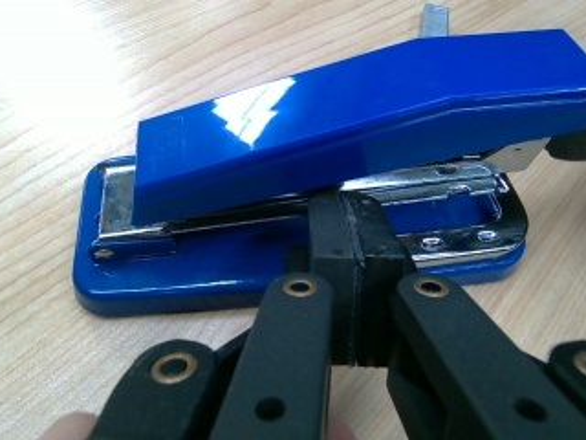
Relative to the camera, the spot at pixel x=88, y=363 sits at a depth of 101 mm.
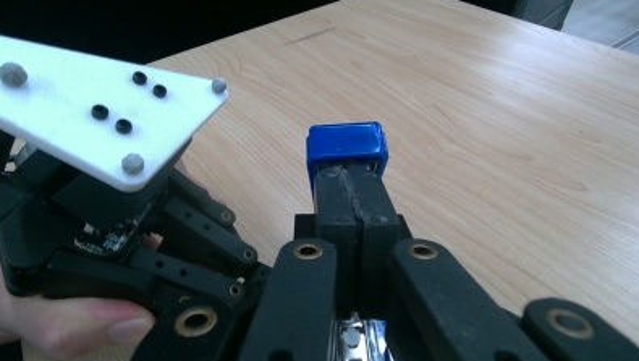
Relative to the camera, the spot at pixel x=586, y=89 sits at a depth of 343 mm.
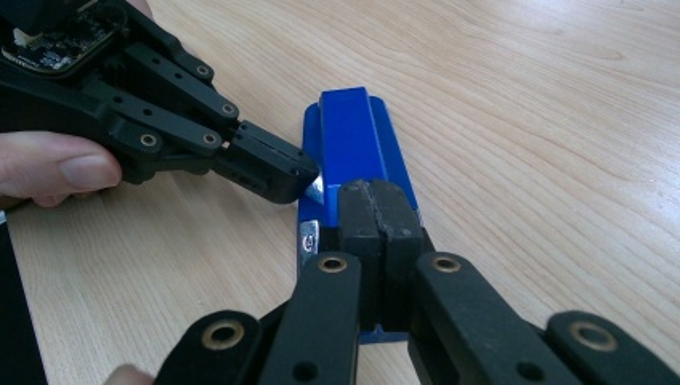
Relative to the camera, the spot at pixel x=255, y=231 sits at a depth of 172 mm.
